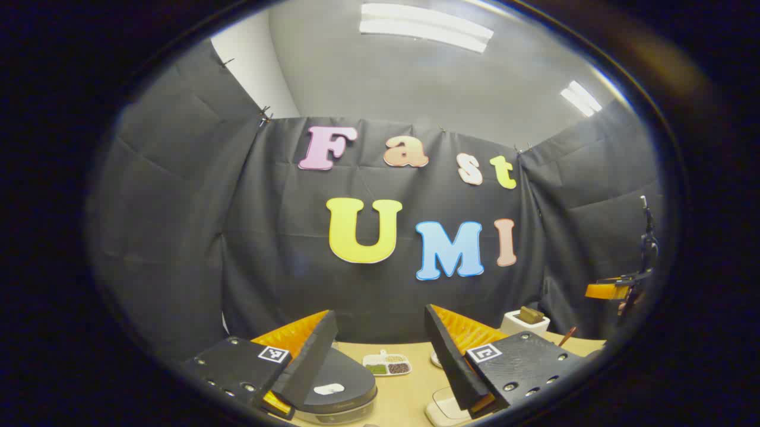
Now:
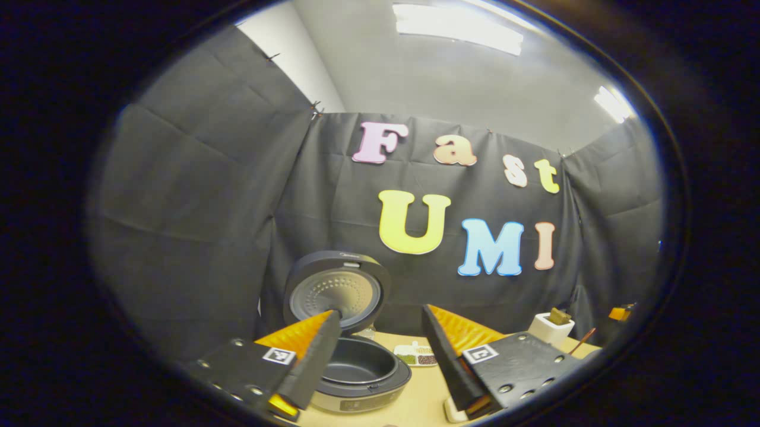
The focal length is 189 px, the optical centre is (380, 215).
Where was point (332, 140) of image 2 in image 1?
[278, 147]
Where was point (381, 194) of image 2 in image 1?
[329, 203]
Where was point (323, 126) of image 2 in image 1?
[270, 133]
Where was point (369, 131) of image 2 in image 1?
[316, 136]
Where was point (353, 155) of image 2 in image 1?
[299, 162]
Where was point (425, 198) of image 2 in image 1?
[375, 204]
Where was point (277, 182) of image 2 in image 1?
[224, 195]
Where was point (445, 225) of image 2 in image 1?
[398, 230]
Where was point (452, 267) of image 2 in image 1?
[409, 272]
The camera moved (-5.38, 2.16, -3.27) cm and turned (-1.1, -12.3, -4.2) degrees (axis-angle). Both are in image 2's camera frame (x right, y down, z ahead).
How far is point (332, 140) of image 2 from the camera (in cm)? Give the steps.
Same point in image 1: (278, 147)
Lens distortion: too large to triangulate
Depth: about 107.6 cm
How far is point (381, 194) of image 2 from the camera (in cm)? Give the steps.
Same point in image 1: (329, 203)
Lens distortion: small
Without the rotation = (329, 203) rotated by (1.1, 12.3, 4.2) degrees = (372, 198)
Shift in x = 372 - 381 = -9 px, too small to triangulate
Depth: about 93.9 cm
